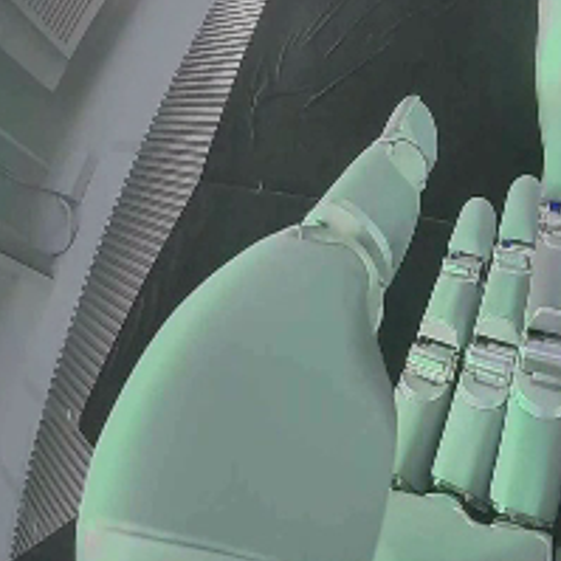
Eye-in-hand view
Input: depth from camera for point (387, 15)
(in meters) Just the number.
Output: 0.97
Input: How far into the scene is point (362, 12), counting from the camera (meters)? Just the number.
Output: 1.03
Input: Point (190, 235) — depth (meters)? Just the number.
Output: 1.16
